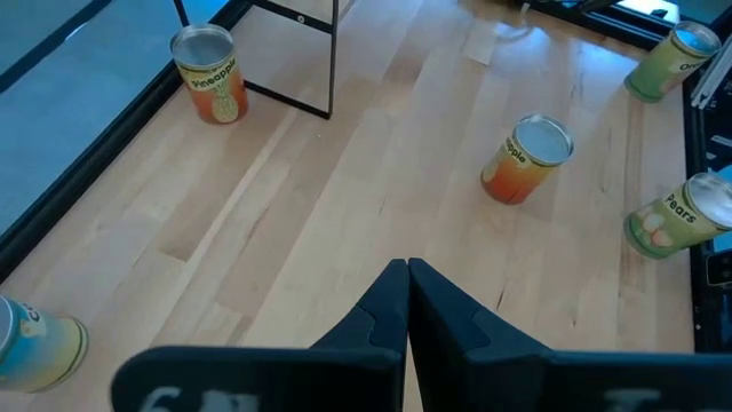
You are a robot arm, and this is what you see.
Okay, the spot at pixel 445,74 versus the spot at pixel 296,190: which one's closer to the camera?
the spot at pixel 296,190

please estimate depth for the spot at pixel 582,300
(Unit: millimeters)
~432 millimeters

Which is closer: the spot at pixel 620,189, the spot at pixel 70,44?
the spot at pixel 620,189

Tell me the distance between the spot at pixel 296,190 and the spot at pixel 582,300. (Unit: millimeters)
~364 millimeters

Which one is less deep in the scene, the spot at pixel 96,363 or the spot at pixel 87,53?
the spot at pixel 96,363

